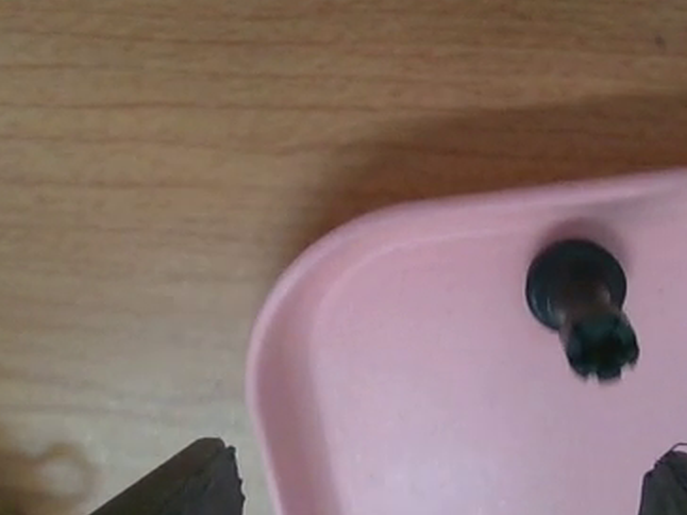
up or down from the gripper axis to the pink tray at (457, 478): down
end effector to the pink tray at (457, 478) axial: 3.9 centimeters
